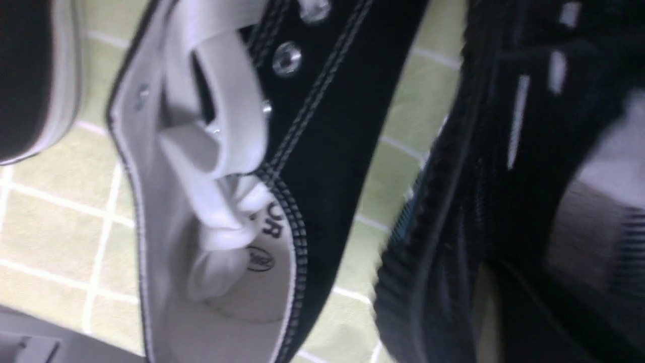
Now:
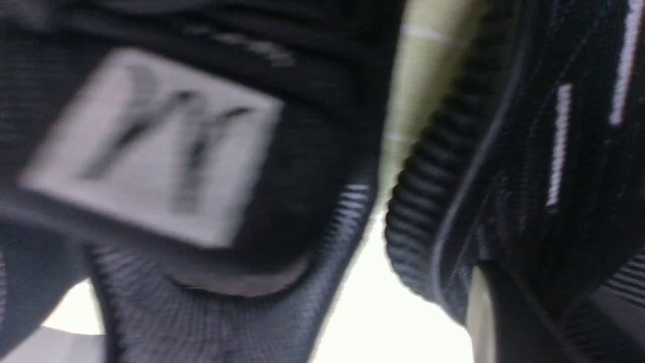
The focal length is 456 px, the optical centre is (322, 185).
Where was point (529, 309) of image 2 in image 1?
on the gripper
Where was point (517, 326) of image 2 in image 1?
on the gripper
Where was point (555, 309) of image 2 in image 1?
on the gripper
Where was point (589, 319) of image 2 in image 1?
on the gripper
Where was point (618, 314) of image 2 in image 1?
on the gripper
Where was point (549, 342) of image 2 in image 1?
on the gripper
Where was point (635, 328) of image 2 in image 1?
on the gripper
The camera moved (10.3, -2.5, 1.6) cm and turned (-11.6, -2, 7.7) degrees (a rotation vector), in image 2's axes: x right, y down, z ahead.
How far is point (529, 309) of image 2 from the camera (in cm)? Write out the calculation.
Same point in image 1: it moves with the camera, so can't triangulate
Depth by eye ≈ 8.7 cm
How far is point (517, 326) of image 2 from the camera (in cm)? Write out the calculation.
Same point in image 1: it moves with the camera, so can't triangulate
Depth by eye ≈ 7.9 cm
